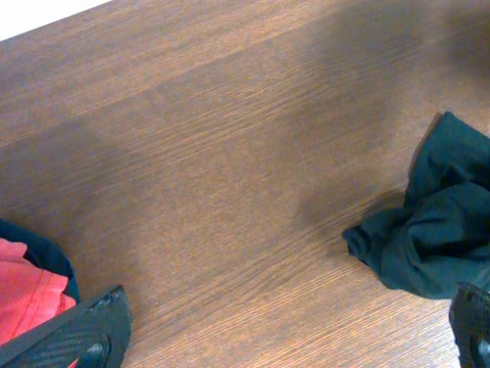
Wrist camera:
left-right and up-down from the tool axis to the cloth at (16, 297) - Left: 205 mm, down: 111 mm.
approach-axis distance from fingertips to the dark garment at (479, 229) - 207 mm.
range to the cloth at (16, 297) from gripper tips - 258 mm.
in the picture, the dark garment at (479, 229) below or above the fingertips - Above.
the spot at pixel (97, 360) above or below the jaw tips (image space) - Below.
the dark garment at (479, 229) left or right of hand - Right.
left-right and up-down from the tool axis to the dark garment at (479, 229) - Right: 187 mm, down: 113 mm.
